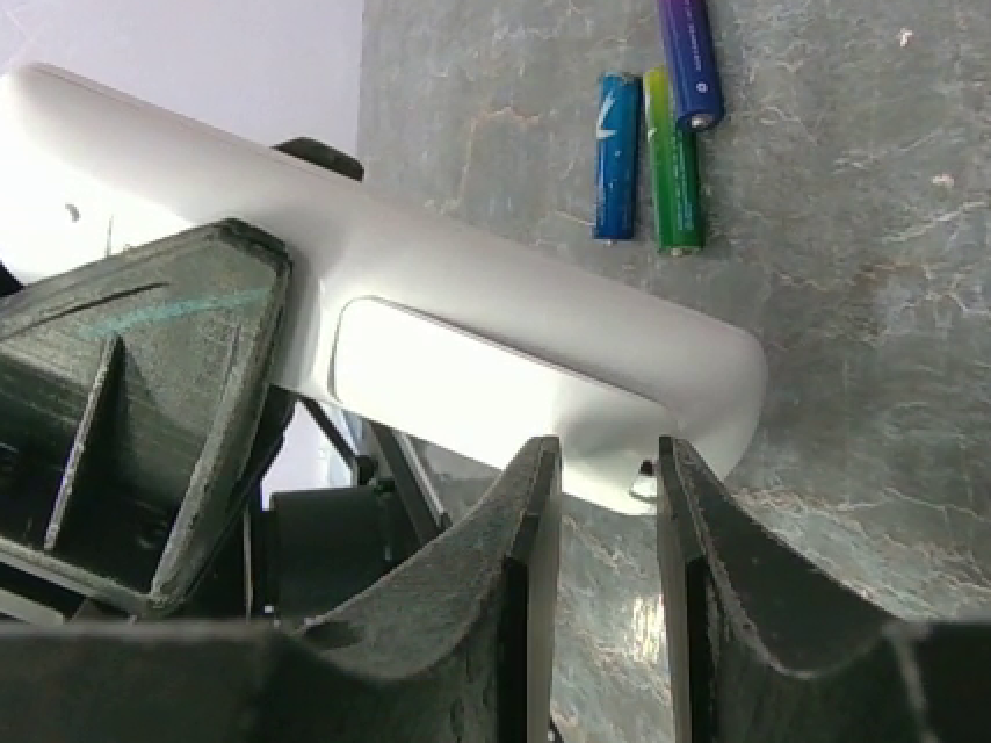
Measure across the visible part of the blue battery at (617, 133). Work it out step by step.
Real size ≈ 4.1 cm
Edges: (613, 240), (620, 75)
Apparent size = √((620 - 613)² + (240 - 75)²) = 165 px
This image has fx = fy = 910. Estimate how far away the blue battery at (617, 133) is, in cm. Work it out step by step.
Distance = focal length · real size / apparent size = 910 · 4.1 / 165 = 22.6 cm
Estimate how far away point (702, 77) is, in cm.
19.5
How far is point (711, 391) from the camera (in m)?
0.152
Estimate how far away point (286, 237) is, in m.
0.145
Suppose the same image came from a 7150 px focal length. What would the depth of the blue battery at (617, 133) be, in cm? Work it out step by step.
Distance = focal length · real size / apparent size = 7150 · 4.1 / 165 = 177.7 cm
